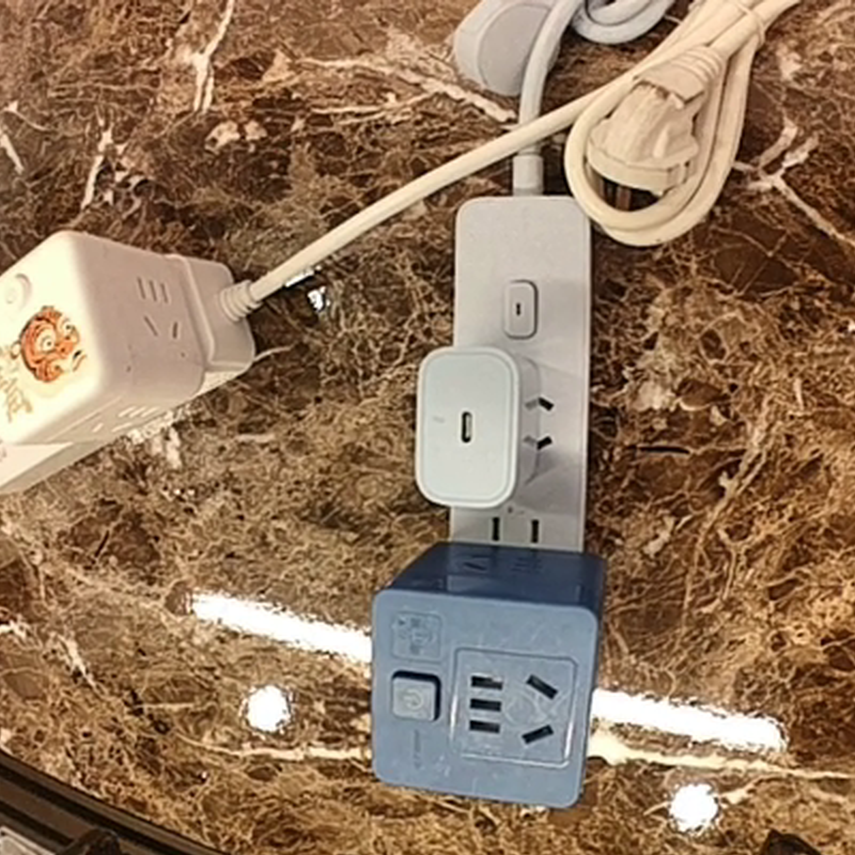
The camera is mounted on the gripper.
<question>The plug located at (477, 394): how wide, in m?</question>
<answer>0.03</answer>
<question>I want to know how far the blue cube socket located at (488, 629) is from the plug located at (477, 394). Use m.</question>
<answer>0.06</answer>
